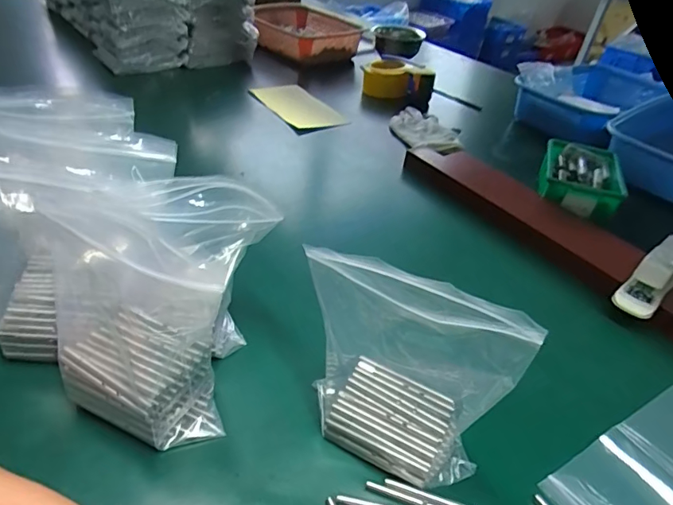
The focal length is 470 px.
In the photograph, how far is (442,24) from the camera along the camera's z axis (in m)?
2.570

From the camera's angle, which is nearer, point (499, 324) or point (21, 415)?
point (499, 324)

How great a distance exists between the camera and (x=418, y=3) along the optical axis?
259.3 cm

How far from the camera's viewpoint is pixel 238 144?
798mm

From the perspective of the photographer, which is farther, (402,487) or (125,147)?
(125,147)

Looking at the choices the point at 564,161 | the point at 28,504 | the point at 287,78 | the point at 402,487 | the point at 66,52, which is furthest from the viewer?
the point at 66,52

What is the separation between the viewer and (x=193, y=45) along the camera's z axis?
96.7 cm

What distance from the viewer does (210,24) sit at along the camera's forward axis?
92.9 centimetres

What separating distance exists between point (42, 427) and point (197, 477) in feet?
0.428

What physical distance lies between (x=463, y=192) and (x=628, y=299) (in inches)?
9.77

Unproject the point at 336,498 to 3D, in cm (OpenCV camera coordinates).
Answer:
(-0.1, 16.7, 32.0)

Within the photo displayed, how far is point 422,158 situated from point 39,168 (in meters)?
0.511

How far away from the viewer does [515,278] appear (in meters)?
0.568

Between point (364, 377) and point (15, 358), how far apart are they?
289mm

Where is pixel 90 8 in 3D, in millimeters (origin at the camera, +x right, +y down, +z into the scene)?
(-578, -573, 1077)

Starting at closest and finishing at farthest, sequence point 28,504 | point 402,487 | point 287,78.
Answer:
point 28,504
point 402,487
point 287,78

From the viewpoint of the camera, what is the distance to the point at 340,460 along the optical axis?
1.126ft

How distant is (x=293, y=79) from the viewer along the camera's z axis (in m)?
1.013

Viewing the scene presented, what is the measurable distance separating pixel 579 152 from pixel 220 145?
558 mm

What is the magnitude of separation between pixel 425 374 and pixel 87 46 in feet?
4.778

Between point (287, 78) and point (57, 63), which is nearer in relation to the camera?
point (287, 78)

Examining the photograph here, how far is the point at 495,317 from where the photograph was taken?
10.21 inches

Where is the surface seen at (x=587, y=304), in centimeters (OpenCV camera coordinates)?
(26.1, 5.4, 50.9)
